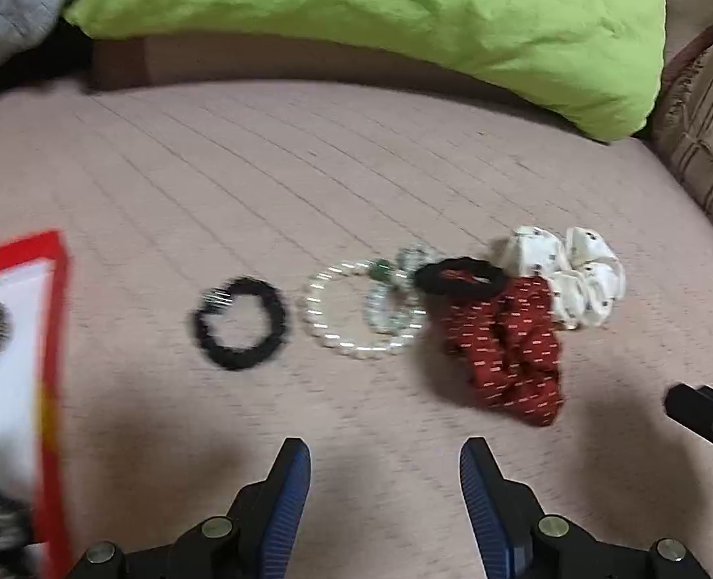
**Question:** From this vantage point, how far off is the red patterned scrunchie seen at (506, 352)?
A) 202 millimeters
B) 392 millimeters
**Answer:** A

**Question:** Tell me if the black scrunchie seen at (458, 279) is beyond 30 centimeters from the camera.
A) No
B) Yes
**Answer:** A

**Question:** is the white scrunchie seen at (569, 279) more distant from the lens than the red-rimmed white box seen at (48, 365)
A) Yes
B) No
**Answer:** A

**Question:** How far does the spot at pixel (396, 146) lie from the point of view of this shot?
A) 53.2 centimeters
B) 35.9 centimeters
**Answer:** B

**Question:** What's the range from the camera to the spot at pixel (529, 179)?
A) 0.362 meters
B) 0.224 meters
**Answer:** A

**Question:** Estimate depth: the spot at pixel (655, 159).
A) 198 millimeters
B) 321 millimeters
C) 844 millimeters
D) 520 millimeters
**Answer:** D

